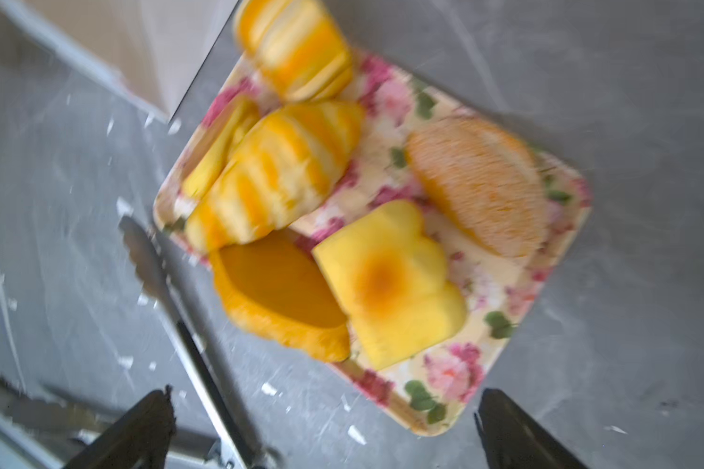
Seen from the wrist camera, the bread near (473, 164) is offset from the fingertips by 9.9 cm right.
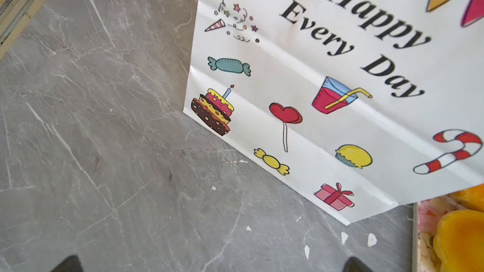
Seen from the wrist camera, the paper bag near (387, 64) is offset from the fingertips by 9.7 cm right.
